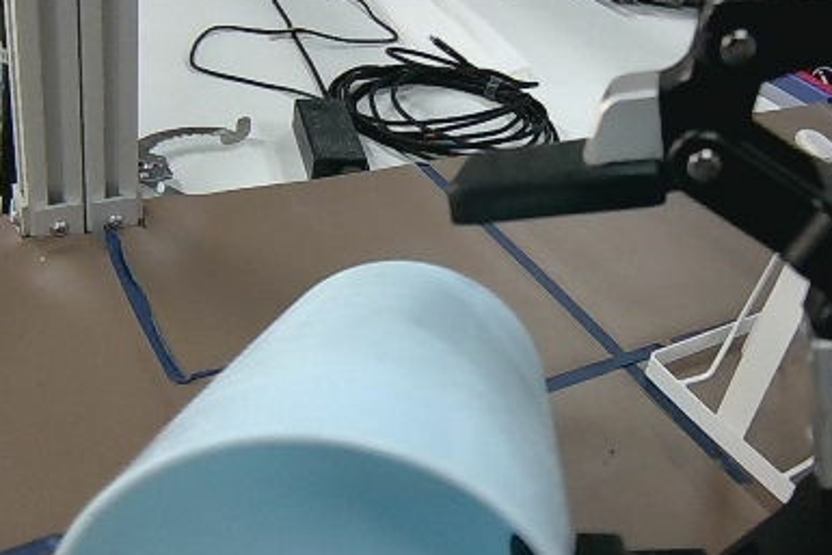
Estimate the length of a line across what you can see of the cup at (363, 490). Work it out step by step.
True size ≈ 7.6 cm
Opposite edges: (62, 543), (556, 457)
Size in pixels = sqrt((556 - 62)^2 + (543 - 457)^2) = 501 px
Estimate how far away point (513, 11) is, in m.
1.27
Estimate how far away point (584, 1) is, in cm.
135.3
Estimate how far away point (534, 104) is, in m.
1.02
